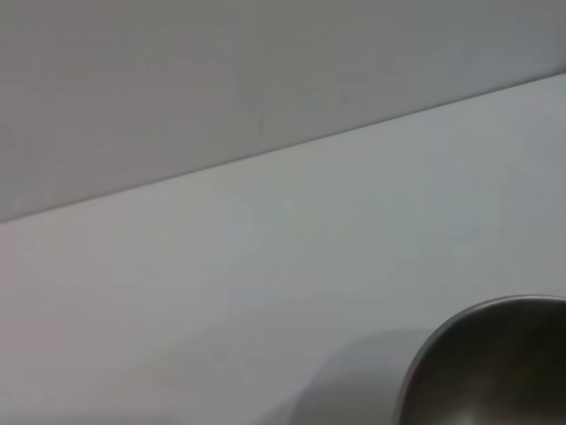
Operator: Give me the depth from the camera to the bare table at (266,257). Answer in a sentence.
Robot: Relative to the camera, the bare table at (266,257) sits at a depth of 36.6cm.
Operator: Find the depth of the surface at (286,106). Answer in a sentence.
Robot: The range from the camera to the surface at (286,106) is 41.5cm.
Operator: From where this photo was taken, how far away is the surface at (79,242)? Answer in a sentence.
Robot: Along the camera's viewing axis, the surface at (79,242) is 34.2cm out.
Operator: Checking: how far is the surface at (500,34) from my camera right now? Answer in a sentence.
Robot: The surface at (500,34) appears at a camera distance of 52.9cm.
